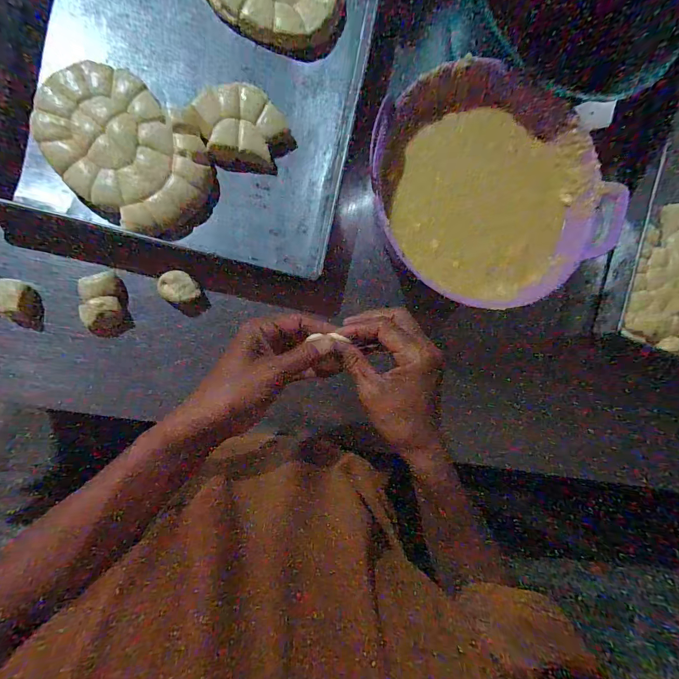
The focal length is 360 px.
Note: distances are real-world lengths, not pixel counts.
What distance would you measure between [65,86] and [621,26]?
660 mm

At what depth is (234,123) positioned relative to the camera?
1.517ft

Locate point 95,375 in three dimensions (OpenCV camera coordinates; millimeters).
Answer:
(-301, 44, 438)

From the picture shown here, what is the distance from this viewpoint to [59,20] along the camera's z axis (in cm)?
43.0

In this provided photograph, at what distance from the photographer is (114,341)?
1.470ft

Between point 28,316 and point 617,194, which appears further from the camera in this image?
point 617,194

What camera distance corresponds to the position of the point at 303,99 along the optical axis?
497 mm

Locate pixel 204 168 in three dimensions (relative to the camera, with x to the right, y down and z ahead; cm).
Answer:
(-17.3, -21.8, 46.1)

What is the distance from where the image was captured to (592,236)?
46.5 centimetres

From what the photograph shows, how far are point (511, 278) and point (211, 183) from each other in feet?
1.33

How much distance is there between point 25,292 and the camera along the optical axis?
413 mm

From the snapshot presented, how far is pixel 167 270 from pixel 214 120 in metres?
0.20

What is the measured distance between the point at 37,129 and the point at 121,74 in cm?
11.5

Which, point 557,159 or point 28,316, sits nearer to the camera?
point 28,316

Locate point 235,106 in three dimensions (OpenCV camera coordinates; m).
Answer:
(-0.133, -0.293, 0.459)

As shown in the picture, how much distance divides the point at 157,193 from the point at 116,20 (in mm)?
220

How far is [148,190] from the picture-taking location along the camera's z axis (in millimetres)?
438

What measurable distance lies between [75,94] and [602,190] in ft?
2.11

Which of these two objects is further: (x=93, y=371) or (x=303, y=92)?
(x=303, y=92)

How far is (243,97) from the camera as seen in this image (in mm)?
459

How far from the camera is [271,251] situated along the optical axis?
1.615 feet
